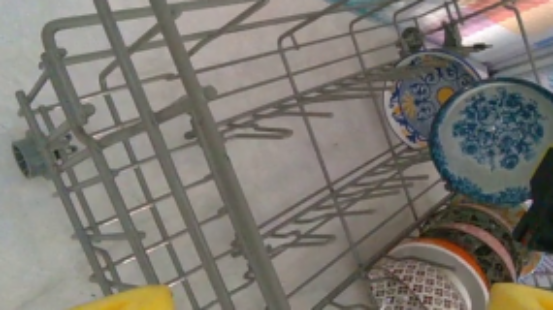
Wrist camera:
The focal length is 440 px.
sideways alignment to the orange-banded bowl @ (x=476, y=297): Right 143 millimetres.
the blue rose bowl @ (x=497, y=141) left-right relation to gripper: Right.
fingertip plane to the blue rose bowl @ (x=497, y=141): 293 millimetres.
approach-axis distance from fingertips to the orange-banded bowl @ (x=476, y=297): 238 millimetres.
